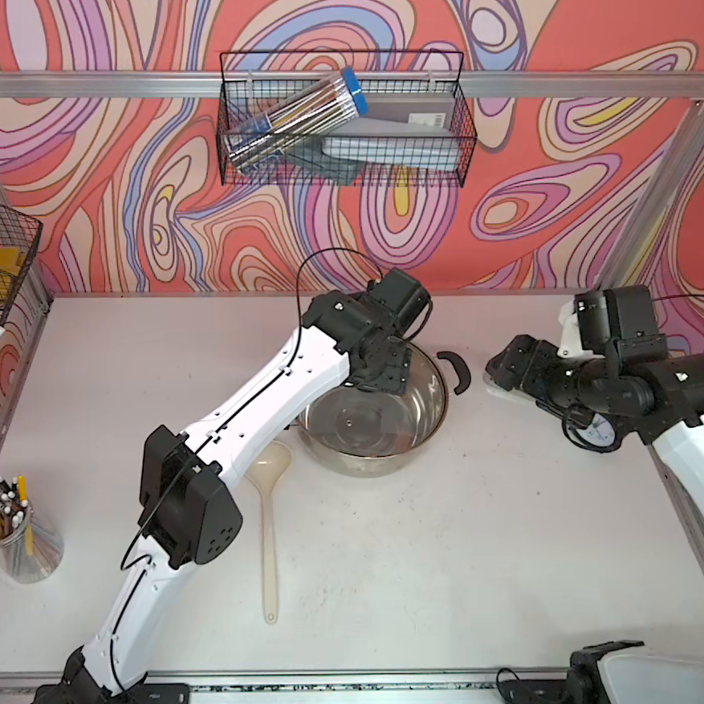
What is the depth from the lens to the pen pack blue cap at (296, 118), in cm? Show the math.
Real size ≈ 20.2 cm
Opposite edges: (228, 150), (363, 87)
Size in the image = √((363 − 228)² + (150 − 87)²) = 149 px
Focal length ≈ 590 px
Depth = focal length × real size ÷ size in the image = 590 × 20.2 ÷ 149 = 80.0 cm
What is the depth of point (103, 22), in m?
0.863
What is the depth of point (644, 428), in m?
0.516
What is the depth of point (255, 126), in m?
0.820
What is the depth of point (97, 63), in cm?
90.8
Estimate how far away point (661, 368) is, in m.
0.505
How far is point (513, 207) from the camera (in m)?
1.124
